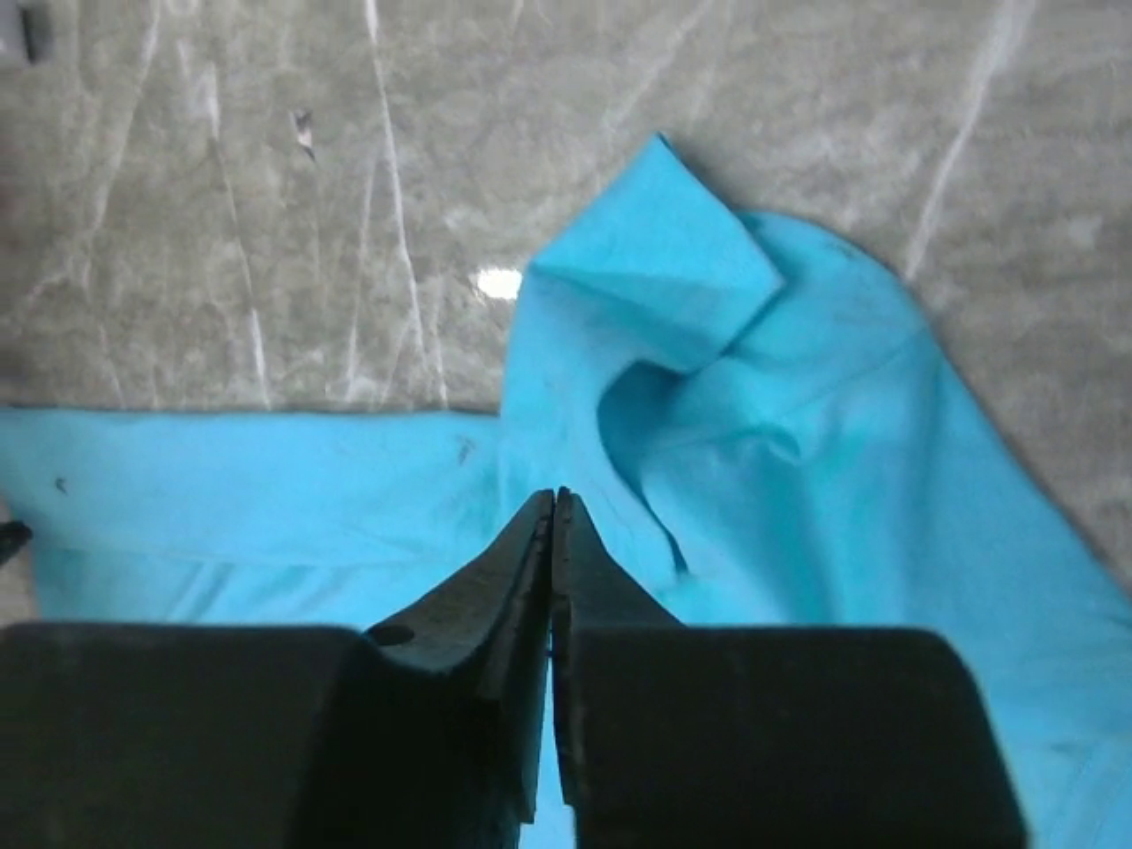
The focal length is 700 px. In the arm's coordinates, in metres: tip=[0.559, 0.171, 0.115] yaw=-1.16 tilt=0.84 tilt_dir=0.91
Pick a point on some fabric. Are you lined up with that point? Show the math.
Fabric: at (768, 434)
Where the gripper would land if lowered straight down: (677, 448)
Offset right in the image ≈ 0.024 m
Offset up in the image ≈ 0.005 m
Image right, in the arm's axes = (cos(yaw), sin(yaw)) = (cos(-1.16), sin(-1.16)) = (0.399, -0.917)
Image up, in the arm's axes = (-sin(yaw), cos(yaw)) = (0.917, 0.399)
Move = offset right × image right + offset up × image up = 0.024 × (0.399, -0.917) + 0.005 × (0.917, 0.399) = (0.014, -0.020) m
Target = tip + move = (0.559, 0.171) + (0.014, -0.020) = (0.573, 0.151) m
Length of the move = √(0.014² + (-0.020)²) = 0.024 m
Lined up (within 0.02 m)? 0.024 ≥ 0.02, so no
